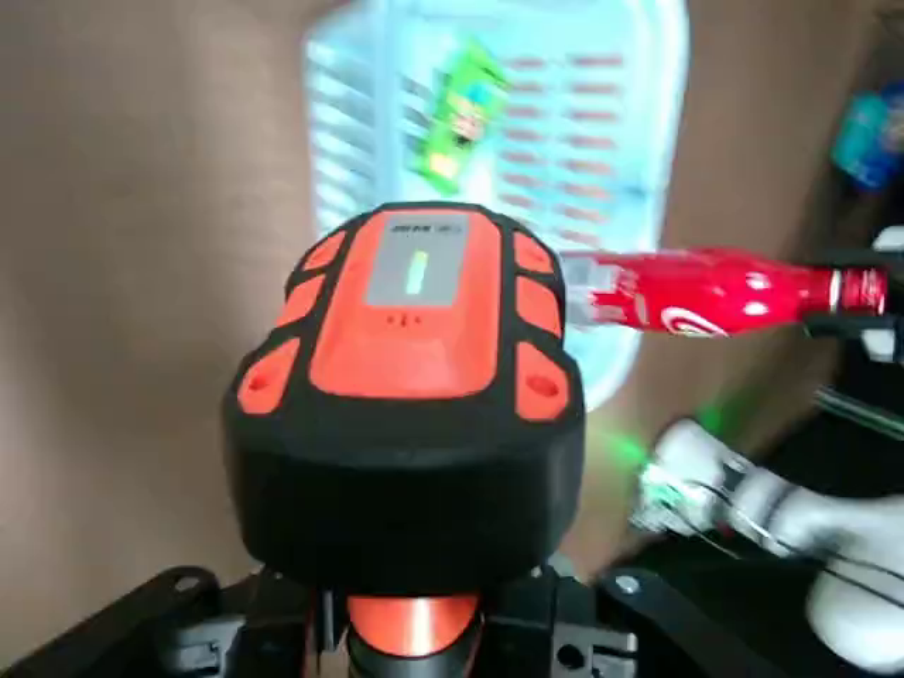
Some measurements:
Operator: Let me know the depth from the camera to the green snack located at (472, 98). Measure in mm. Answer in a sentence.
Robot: The green snack located at (472, 98) appears at a camera distance of 473 millimeters.
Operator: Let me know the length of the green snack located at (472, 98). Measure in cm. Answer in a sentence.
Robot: Tip to tip, the green snack located at (472, 98) measures about 11.6 centimeters.
